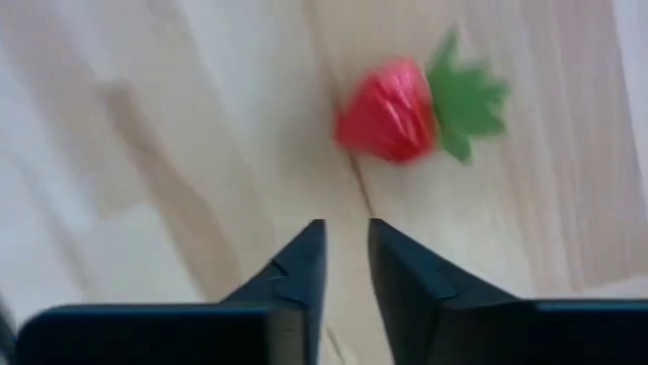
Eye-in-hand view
jaw alignment to the red strawberry = right 1.0 centimetres, up 3.5 centimetres
